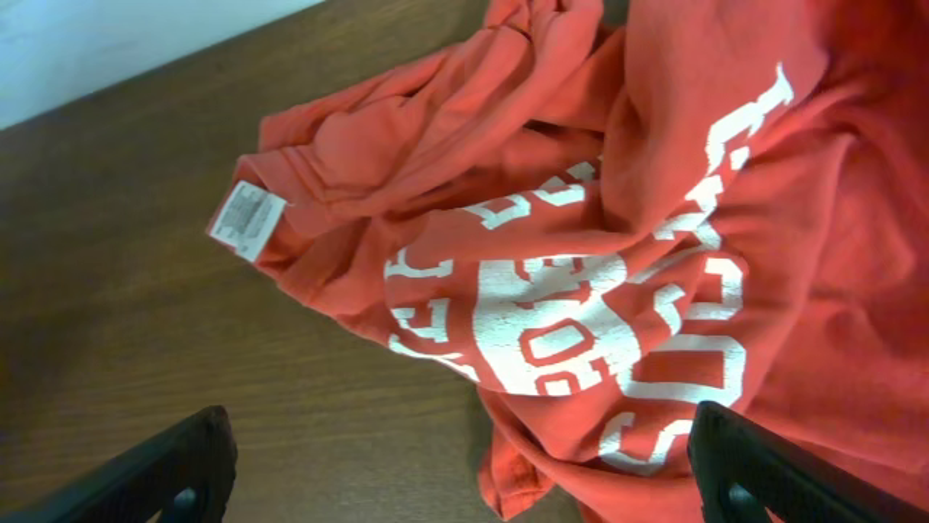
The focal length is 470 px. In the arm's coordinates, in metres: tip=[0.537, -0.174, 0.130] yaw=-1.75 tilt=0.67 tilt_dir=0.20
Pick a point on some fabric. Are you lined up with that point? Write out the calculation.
Fabric: pixel (607, 211)
Going straight down, the gripper lands at: (530, 386)
Gap right in the image ~ 0.032 m
Gap up in the image ~ 0.072 m
Image right, in the arm's axes = (cos(yaw), sin(yaw)) = (cos(-1.75), sin(-1.75)) = (-0.178, -0.984)
Image up, in the arm's axes = (-sin(yaw), cos(yaw)) = (0.984, -0.178)
Move = gap right * image right + gap up * image up = 0.032 * (-0.178, -0.984) + 0.072 * (0.984, -0.178) = (0.065, -0.044) m
New position = tip + move = (0.537, -0.174) + (0.065, -0.044) = (0.602, -0.218) m
Distance to move = sqrt(0.065**2 + (-0.044)**2) = 0.078 m
Lined up (within 0.02 m)? 0.078 >= 0.02, so no
